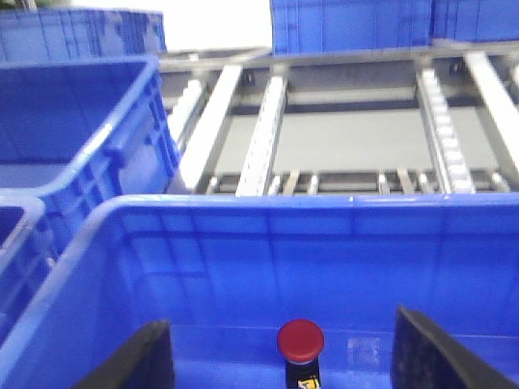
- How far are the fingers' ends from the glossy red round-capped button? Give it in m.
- 0.277 m.
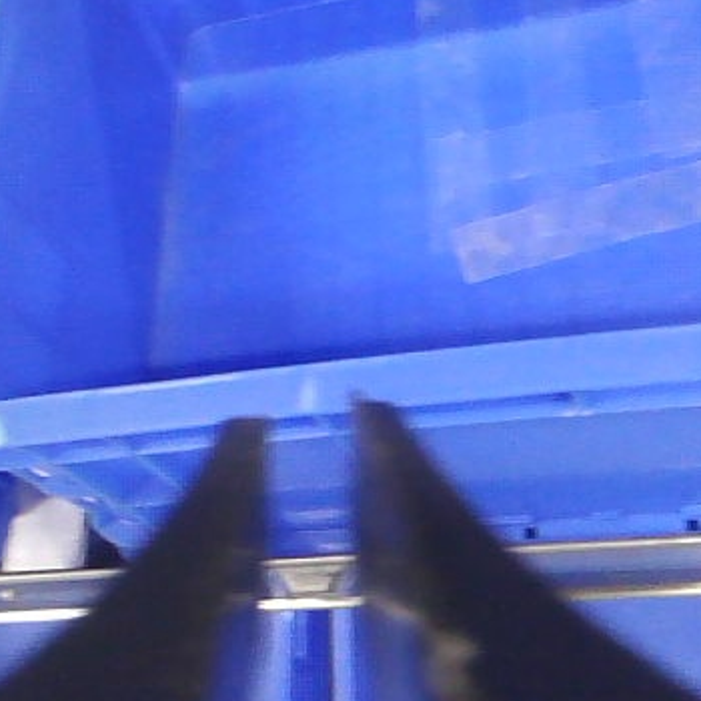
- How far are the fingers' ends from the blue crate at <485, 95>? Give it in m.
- 0.411 m.
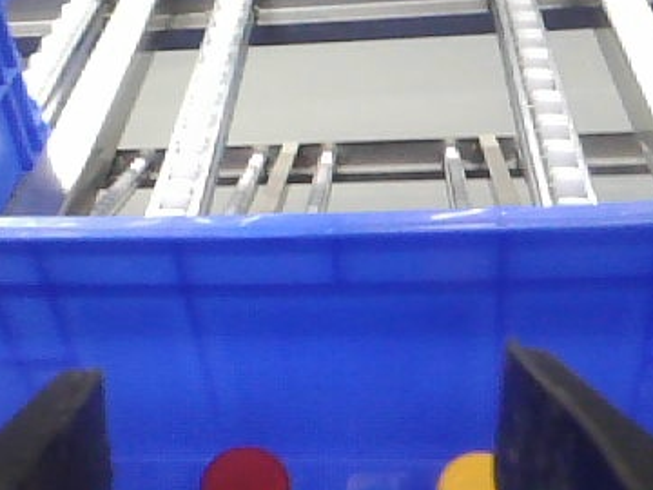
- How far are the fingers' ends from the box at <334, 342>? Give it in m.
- 0.300 m.
